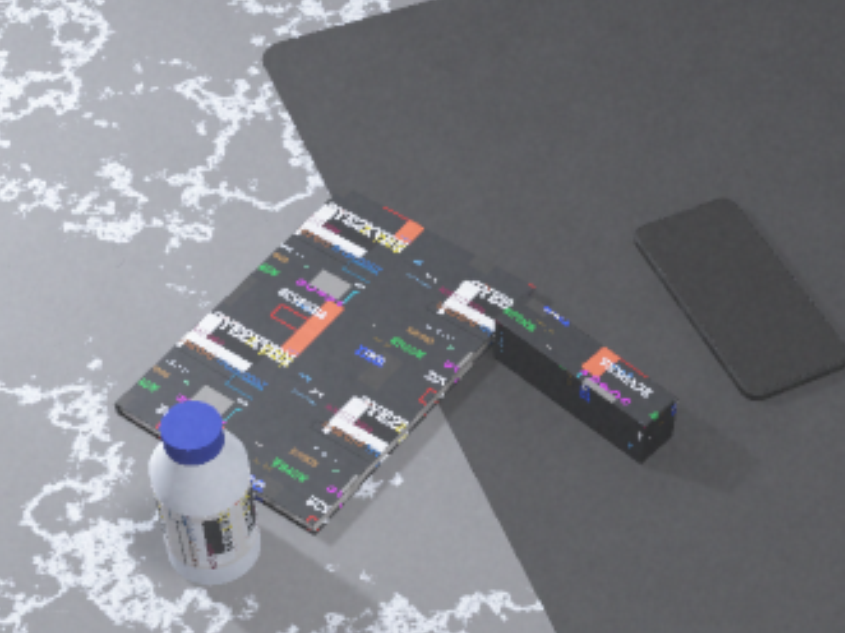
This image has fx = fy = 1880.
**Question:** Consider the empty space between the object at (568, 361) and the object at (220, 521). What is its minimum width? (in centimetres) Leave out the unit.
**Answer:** 17.1

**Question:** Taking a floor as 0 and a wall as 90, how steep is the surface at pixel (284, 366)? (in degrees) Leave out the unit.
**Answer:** 0

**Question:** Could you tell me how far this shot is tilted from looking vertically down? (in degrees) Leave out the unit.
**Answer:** 41

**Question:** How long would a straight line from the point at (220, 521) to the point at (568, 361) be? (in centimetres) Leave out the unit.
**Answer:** 21.4

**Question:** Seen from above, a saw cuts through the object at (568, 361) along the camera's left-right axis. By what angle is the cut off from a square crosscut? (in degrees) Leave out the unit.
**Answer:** 44

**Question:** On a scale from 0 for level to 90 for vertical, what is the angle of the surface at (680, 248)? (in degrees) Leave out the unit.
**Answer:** 0

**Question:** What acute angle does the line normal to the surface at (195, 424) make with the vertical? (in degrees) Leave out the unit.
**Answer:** 0

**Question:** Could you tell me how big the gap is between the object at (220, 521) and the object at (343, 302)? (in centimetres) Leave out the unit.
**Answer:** 1.1

